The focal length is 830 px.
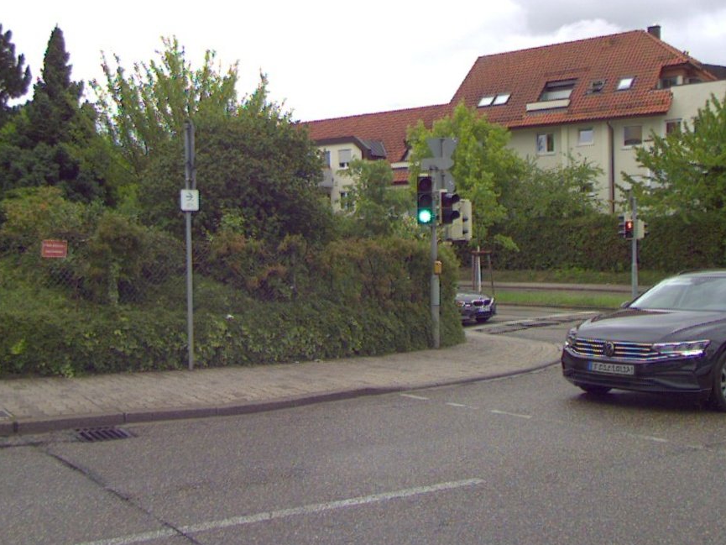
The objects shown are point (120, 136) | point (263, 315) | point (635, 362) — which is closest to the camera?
point (635, 362)

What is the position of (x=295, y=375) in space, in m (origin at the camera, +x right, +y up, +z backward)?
(-0.82, -1.18, -9.93)

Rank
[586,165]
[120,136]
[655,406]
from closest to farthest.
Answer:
1. [655,406]
2. [120,136]
3. [586,165]

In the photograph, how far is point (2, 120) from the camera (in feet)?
66.0

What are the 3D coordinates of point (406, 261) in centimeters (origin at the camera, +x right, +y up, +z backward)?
(72, 19, -1448)

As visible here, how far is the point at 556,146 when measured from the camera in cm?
4999

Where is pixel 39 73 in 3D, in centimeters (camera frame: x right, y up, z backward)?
(-786, 463, -1915)

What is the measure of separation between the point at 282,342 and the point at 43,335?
3.55 meters

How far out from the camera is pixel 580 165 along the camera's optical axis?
4426 centimetres

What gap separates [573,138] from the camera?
49373 millimetres

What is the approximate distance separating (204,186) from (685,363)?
699 cm

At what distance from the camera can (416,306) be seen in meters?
14.4

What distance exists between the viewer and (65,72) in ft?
63.3

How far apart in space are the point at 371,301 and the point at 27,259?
5374 mm

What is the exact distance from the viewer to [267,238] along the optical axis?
42.6ft

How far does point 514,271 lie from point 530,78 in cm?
1502

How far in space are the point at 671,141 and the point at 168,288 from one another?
31525mm

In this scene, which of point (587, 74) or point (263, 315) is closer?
point (263, 315)

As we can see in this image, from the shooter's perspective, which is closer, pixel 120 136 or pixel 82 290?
pixel 82 290

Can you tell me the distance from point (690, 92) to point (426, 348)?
37630 millimetres

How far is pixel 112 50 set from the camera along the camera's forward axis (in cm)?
1657

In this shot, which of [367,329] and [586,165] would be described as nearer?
[367,329]

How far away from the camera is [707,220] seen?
126 feet
